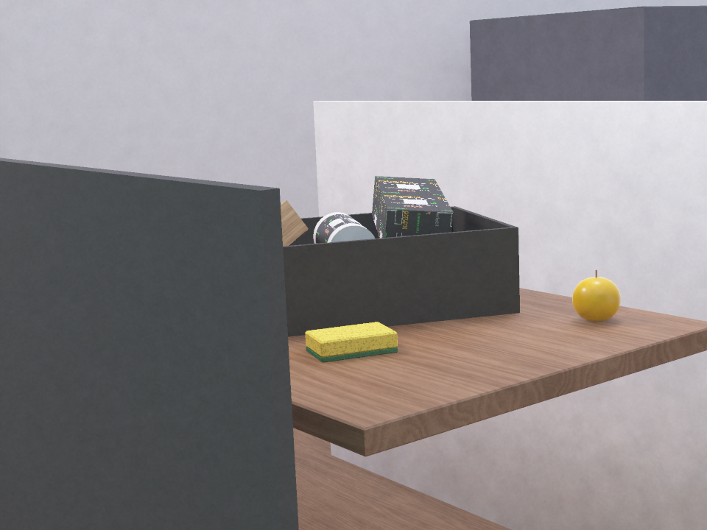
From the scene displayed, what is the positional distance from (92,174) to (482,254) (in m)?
0.550

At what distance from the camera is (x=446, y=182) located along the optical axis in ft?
7.677

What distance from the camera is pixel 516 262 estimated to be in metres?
1.548

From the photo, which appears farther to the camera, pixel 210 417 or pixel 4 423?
pixel 4 423

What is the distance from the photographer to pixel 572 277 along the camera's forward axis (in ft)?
6.893

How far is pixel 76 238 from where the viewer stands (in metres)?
1.314

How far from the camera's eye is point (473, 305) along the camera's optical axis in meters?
1.543

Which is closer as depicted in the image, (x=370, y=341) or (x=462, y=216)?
(x=370, y=341)

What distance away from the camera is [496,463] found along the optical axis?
7.689 ft

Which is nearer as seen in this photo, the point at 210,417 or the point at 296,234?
the point at 210,417

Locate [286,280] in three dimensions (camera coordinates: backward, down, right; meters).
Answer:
(-1.472, 0.021, -0.087)

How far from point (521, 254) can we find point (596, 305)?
0.739 m

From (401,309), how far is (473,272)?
0.368 feet

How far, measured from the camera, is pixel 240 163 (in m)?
4.748

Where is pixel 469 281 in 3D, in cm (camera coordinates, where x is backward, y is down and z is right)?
(-153.6, 2.3, 15.8)

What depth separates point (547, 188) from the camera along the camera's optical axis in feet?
6.950

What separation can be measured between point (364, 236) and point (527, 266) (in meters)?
0.740

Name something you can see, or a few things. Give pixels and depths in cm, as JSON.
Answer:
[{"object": "box", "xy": [409, 207], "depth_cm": 156.1}]
